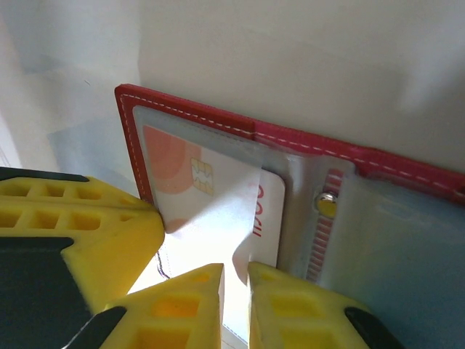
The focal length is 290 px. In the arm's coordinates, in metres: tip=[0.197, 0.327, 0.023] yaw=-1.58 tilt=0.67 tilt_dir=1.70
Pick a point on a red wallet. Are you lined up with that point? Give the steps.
Red wallet: pixel (312, 142)
Spot straight below the gripper: (240, 270)
Offset right in the picture ≈ 0.017 m
Offset up in the picture ≈ 0.051 m
Picture right, in the arm's axes = (cos(yaw), sin(yaw)) = (cos(-1.58), sin(-1.58)) = (-0.009, -1.000)
Picture up, in the arm's axes = (-sin(yaw), cos(yaw)) = (1.000, -0.009)
Move = offset right · picture right + offset up · picture up = 0.017 · (-0.009, -1.000) + 0.051 · (1.000, -0.009) = (0.051, -0.017) m
New position = tip + move = (0.197, 0.327) + (0.051, -0.017) = (0.248, 0.310) m
Length of the move = √(0.051² + (-0.017)²) = 0.054 m
Lined up (within 0.02 m)? 0.054 ≥ 0.02, so no
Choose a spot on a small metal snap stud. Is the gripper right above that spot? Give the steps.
Small metal snap stud: pixel (327, 206)
Spot straight below the gripper: (240, 270)
Offset right in the picture ≈ 0.023 m
Offset up in the picture ≈ 0.038 m
Picture right, in the arm's axes = (cos(yaw), sin(yaw)) = (cos(-1.58), sin(-1.58)) = (-0.009, -1.000)
Picture up, in the arm's axes = (-sin(yaw), cos(yaw)) = (1.000, -0.009)
Move = offset right · picture right + offset up · picture up = 0.023 · (-0.009, -1.000) + 0.038 · (1.000, -0.009) = (0.038, -0.023) m
New position = tip + move = (0.197, 0.327) + (0.038, -0.023) = (0.235, 0.304) m
Length of the move = √(0.038² + (-0.023)²) = 0.044 m
Lined up (within 0.02 m)? 0.044 ≥ 0.02, so no
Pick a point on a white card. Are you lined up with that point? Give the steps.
White card: pixel (211, 197)
Spot straight below the gripper: (240, 270)
Offset right in the picture ≈ -0.011 m
Offset up in the picture ≈ 0.026 m
Picture right, in the arm's axes = (cos(yaw), sin(yaw)) = (cos(-1.58), sin(-1.58)) = (-0.009, -1.000)
Picture up, in the arm's axes = (-sin(yaw), cos(yaw)) = (1.000, -0.009)
Move = offset right · picture right + offset up · picture up = -0.011 · (-0.009, -1.000) + 0.026 · (1.000, -0.009) = (0.026, 0.011) m
New position = tip + move = (0.197, 0.327) + (0.026, 0.011) = (0.223, 0.338) m
Length of the move = √(0.026² + 0.011²) = 0.028 m
Lined up (within 0.02 m)? 0.028 ≥ 0.02, so no
